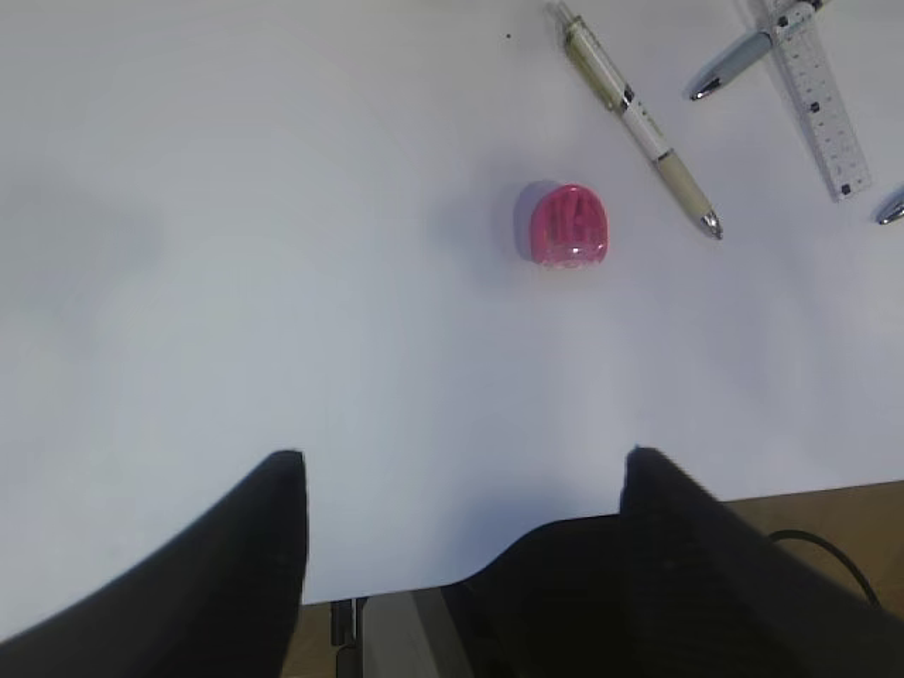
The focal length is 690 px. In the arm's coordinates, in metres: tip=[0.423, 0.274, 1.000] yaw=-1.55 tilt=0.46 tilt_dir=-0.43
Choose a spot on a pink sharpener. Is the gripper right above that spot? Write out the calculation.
Pink sharpener: pixel (565, 225)
Going straight down, the gripper lands at: (364, 397)
Offset right in the image ≈ 0.098 m
Offset up in the image ≈ 0.086 m
Image right, in the arm's axes = (cos(yaw), sin(yaw)) = (cos(-1.55), sin(-1.55)) = (0.021, -1.000)
Image up, in the arm's axes = (-sin(yaw), cos(yaw)) = (1.000, 0.021)
Move = offset right * image right + offset up * image up = 0.098 * (0.021, -1.000) + 0.086 * (1.000, 0.021) = (0.088, -0.096) m
Goal = tip + move = (0.423, 0.274) + (0.088, -0.096) = (0.511, 0.178) m
Length of the move = sqrt(0.088^2 + (-0.096)^2) = 0.130 m
Lined up (within 0.02 m)? 0.130 >= 0.02, so no
